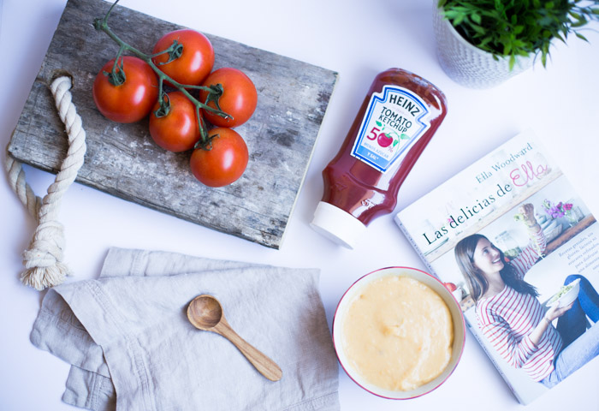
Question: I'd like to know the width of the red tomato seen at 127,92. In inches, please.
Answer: About 2.5 in, judging by the image.

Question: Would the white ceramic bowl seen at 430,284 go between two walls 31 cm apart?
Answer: Yes

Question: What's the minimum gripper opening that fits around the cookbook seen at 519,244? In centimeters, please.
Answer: About 17.5 cm, judging by the image.

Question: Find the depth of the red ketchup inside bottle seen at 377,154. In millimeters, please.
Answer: 643 mm or so.

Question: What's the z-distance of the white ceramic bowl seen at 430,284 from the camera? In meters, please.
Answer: The white ceramic bowl seen at 430,284 sits about 0.627 m away.

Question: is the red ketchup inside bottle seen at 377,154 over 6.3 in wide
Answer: No

